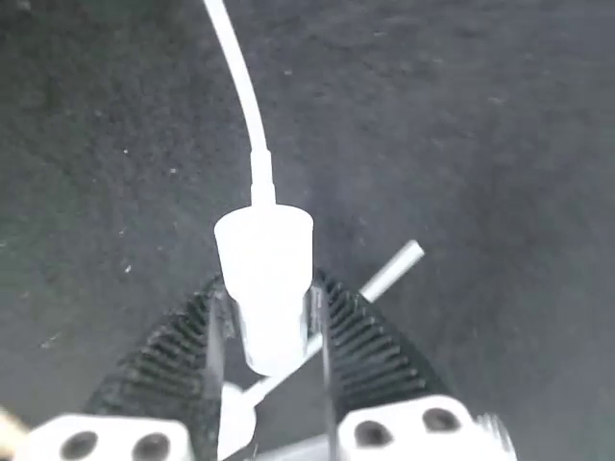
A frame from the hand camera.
Query: Report the point-to-point distance between the worktop at 461,115 and the point at 235,35. (in meters) Leave out the unit.
Result: 0.076
Query: When you look at this photo, can you tell me which of the two, the point at 601,412 or the point at 235,35, is positioned farther away from the camera that took it?
Result: point at 601,412
Query: Depth reading at the point at 517,132, in meters? Leave out the unit.
Result: 0.147
Query: does the point at 43,284 exceed 0.3 m in distance from the camera
Write 1 for yes and 0 for no.
Result: 0
Query: depth from camera for the worktop at 461,115
(in meters) Leave out the unit.
Result: 0.143
Query: camera to the point at 360,344 distance pls
(in meters) Leave out the unit.
Result: 0.102
Query: Work out how far the point at 517,132 is from the point at 360,344. (in meters) Leave out the unit.
Result: 0.095
